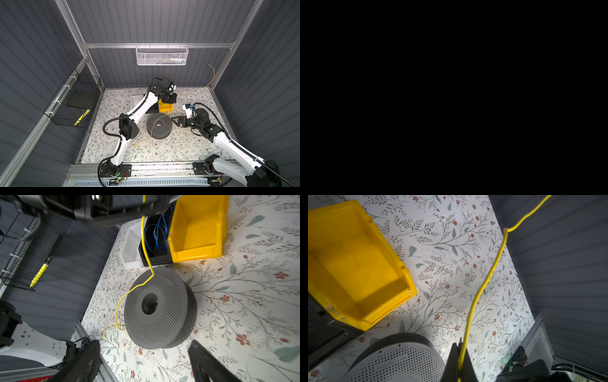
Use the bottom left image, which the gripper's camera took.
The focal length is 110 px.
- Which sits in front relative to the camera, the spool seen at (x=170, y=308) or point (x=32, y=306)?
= spool seen at (x=170, y=308)
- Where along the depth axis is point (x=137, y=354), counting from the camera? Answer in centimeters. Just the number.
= 32.5
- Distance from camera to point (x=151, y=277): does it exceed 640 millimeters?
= no
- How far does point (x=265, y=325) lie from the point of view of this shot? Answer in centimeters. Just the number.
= 17.9
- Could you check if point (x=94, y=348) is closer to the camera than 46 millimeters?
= no
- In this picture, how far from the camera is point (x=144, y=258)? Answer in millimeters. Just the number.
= 384
